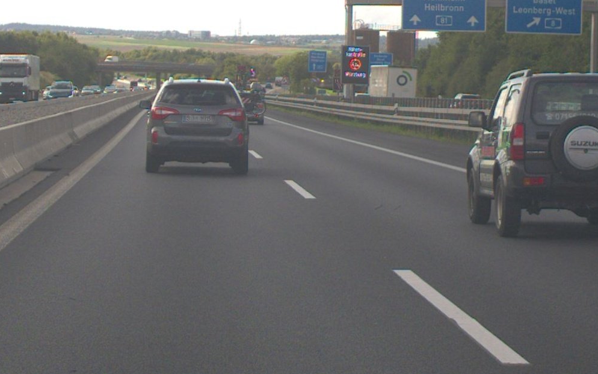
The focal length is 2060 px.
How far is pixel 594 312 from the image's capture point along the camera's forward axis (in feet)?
47.5

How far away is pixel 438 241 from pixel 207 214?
4.97m

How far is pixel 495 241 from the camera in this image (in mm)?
21216

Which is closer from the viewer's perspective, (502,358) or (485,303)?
(502,358)

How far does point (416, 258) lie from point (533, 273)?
5.59 feet

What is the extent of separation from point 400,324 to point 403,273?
380cm

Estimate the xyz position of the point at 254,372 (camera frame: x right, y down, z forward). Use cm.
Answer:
(-24, 101, 1132)

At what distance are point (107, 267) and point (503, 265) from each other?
3551mm

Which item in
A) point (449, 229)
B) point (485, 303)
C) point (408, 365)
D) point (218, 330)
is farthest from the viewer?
point (449, 229)

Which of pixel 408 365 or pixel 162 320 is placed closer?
pixel 408 365

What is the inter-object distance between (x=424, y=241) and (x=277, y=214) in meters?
4.76

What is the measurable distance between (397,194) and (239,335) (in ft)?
60.1

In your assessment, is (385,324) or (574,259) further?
(574,259)

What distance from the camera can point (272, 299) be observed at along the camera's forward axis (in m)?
14.9

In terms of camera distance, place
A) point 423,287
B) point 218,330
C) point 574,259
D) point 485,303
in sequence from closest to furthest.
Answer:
point 218,330 < point 485,303 < point 423,287 < point 574,259

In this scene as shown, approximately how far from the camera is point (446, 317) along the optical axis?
14.1 meters

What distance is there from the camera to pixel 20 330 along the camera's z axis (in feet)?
42.3

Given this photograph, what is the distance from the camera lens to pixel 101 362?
38.3ft

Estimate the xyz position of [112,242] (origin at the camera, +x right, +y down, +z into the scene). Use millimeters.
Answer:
(-1844, 546, 20350)

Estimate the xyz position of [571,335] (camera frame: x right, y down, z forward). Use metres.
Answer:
(1.73, 0.93, 13.16)

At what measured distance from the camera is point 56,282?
16.4 m

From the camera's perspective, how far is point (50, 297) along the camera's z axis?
14965mm

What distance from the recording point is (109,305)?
1475cm
